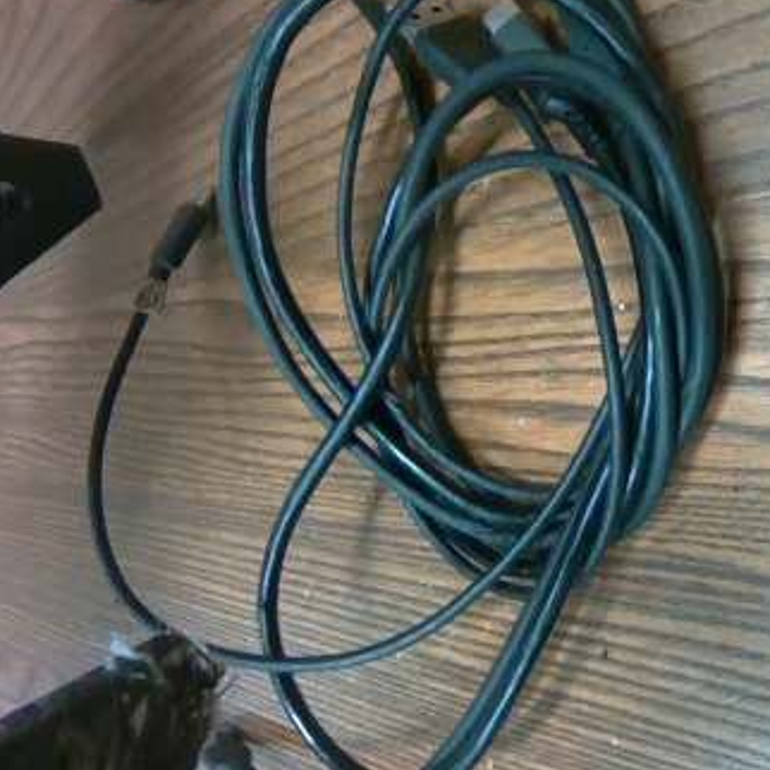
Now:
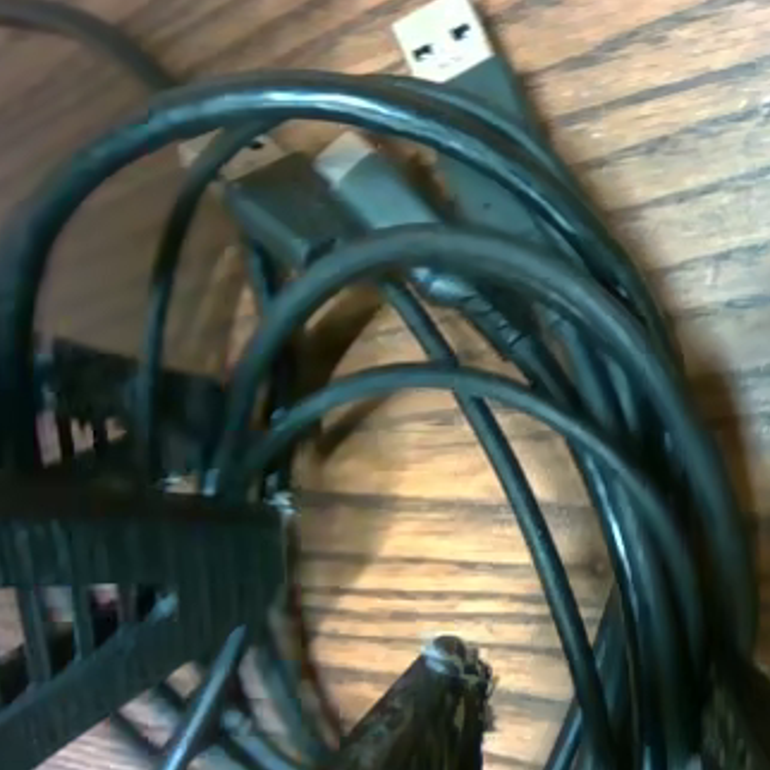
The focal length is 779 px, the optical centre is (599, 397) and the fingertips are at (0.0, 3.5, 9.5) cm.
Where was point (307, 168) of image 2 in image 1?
[476, 23]
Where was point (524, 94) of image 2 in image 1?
out of view
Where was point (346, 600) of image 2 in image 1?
[456, 350]
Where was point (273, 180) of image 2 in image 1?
[450, 31]
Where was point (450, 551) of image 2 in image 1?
[525, 306]
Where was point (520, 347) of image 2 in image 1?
[598, 148]
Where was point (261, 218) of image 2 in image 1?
[438, 56]
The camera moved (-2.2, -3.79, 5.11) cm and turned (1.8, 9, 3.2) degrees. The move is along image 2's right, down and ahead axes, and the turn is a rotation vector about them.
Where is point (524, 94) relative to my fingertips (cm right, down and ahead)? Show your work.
Same point in image 1: out of view, so can't triangulate
Estimated depth ≈ 10.9 cm
Right of the camera = (x - centre x) × depth / focal length = (524 - 599) × 10.9 / 779 = -1.0 cm
Down from the camera = (y - centre y) × depth / focal length = (94 - 397) × 10.9 / 779 = -4.2 cm
From the fingertips = (right, down, depth) - fingertips = (-1.0, -4.2, 10.9) - (0.0, 3.5, 9.5) = (-1.0, -7.7, 1.4) cm
Between the fingers? no
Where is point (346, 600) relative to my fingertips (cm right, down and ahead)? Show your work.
Same point in image 1: (456, 350)
Lens distortion: small
With the camera's turn undone = (456, 350) rotated by (-1.8, -9, -3.2) degrees = (323, 385)
Parallax in y = 385 - 600 = -215 px
Pixels from centre = 385 - 397 = -12 px
Depth = (focal length × move down - pixels from centre × move ahead) / parallax = (779 × (-3.79) - (-12) × 5.11) / (-215) = (-2952.41 - (-61.32)) / (-215) = -2891.09 / (-215) = 13.4 cm
Right of the camera = (x - centre x) × depth / focal length = (346 - 599) × 13.4 / 779 = -4.4 cm
Down from the camera = (y - centre y) × depth / focal length = (600 - 397) × 13.4 / 779 = 3.5 cm
From the fingertips = (right, down, depth) - fingertips = (-4.4, 3.5, 13.4) - (0.0, 3.5, 9.5) = (-4.4, 0.0, 3.9) cm
Between the fingers? no
